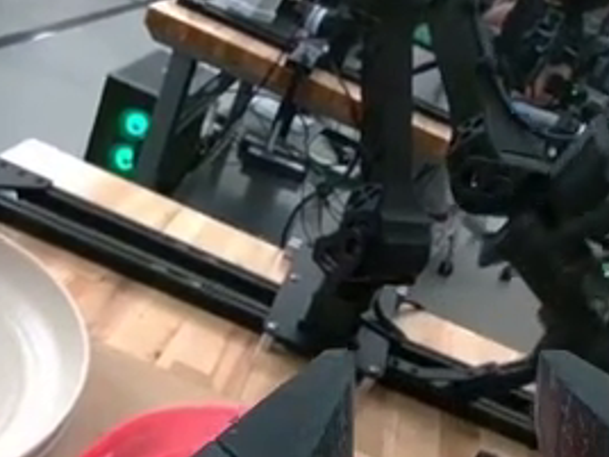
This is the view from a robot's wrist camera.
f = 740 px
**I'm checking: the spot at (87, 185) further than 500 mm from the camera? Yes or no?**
Yes

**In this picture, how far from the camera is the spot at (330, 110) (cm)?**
Maybe 167.1 cm.

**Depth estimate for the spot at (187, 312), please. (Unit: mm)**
Estimated at 725 mm.

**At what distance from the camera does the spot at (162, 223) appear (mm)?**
Approximately 843 mm.

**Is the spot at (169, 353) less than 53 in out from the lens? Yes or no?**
Yes

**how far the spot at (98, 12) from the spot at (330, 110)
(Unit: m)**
approx 3.095 m

